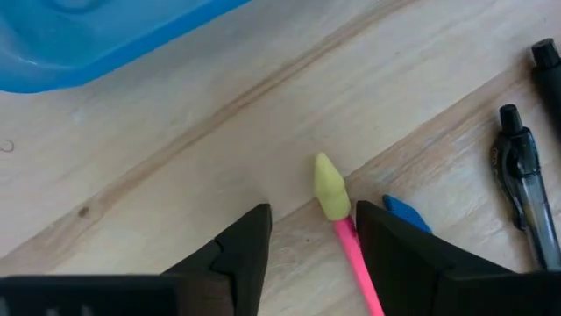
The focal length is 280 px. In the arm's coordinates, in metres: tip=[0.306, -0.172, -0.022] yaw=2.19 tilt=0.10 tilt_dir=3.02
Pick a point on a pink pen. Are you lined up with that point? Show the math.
Pink pen: pixel (347, 230)
Going straight down, the gripper lands at: (309, 210)
Offset right in the image ≈ 0.011 m
Offset up in the image ≈ -0.002 m
Image right, in the arm's axes = (cos(yaw), sin(yaw)) = (cos(2.19), sin(2.19)) = (-0.580, 0.814)
Image up, in the arm's axes = (-sin(yaw), cos(yaw)) = (-0.814, -0.580)
Move = offset right × image right + offset up × image up = 0.011 × (-0.580, 0.814) + (-0.002) × (-0.814, -0.580) = (-0.005, 0.010) m
Target = tip + move = (0.306, -0.172) + (-0.005, 0.010) = (0.301, -0.162) m
Distance to move = √((-0.005)² + 0.010²) = 0.011 m
Lined up (within 0.02 m)? 0.011 < 0.02, so yes
